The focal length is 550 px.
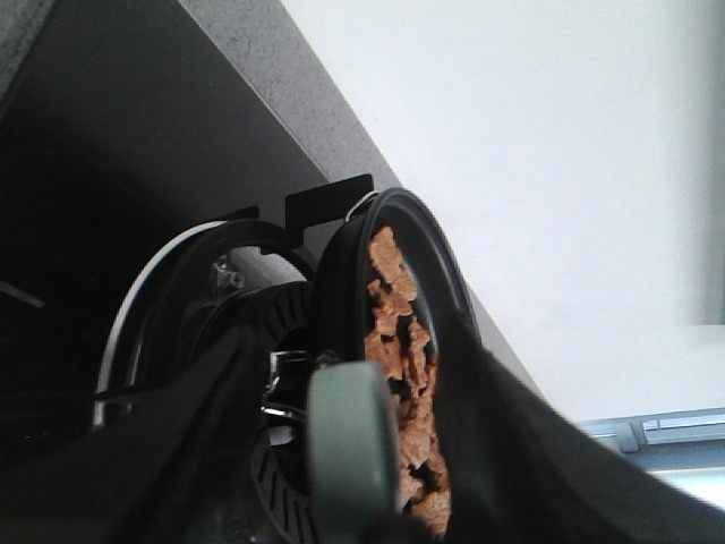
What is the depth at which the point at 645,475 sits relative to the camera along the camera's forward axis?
73mm

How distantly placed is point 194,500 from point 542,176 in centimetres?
48.3

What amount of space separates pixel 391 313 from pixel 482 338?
1.578 ft

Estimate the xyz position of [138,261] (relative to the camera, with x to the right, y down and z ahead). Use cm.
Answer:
(-8.7, 0.5, 21.5)

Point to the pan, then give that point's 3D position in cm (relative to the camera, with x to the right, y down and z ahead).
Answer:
(340, 283), at (-0.8, 1.3, 19.3)

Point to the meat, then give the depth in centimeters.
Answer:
(402, 374), 24.6 centimeters

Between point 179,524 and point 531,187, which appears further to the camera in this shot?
point 531,187

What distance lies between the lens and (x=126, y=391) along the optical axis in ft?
0.564

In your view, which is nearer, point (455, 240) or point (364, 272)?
point (364, 272)

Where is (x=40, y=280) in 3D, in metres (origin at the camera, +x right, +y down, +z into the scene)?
(-0.101, 0.011, 0.176)

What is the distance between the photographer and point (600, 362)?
2.930 ft

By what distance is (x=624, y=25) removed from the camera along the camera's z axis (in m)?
0.379

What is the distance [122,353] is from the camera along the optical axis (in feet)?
0.620

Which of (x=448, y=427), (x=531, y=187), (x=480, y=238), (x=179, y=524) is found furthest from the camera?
(x=480, y=238)

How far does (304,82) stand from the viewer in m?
0.385

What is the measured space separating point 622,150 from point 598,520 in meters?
0.474

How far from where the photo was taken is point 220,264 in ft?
0.795

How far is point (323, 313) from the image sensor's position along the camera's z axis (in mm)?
192
